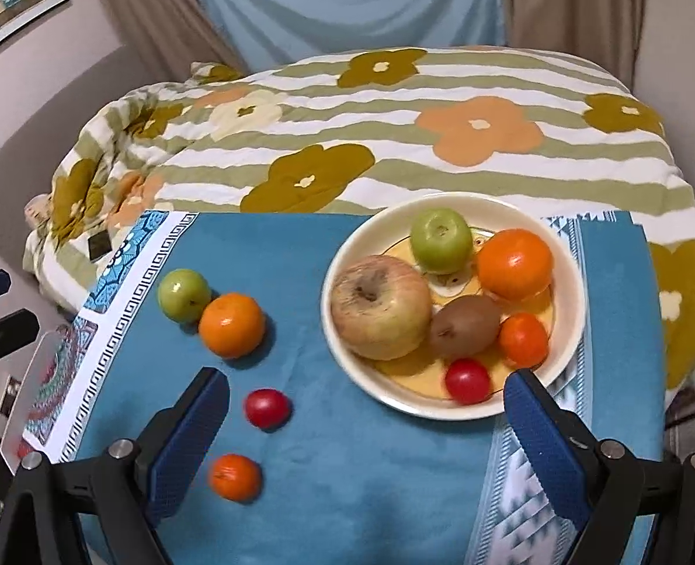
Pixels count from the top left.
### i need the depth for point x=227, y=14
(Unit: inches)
49.4 inches.

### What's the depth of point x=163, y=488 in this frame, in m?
0.064 metres.

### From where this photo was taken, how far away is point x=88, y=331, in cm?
37.8 centimetres.

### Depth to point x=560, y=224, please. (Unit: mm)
293 millimetres.

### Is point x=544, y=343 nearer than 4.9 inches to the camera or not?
No.

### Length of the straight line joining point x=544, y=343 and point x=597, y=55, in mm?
1396 millimetres.

